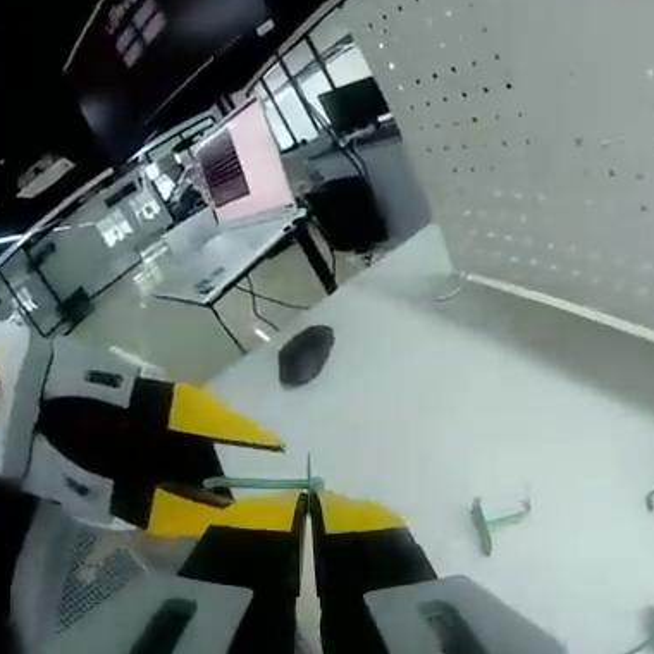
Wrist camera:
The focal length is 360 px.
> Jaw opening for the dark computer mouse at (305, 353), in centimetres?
5.5 cm.
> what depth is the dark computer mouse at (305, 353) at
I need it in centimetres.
44.9 cm.
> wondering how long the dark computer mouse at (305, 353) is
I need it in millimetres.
96 mm.
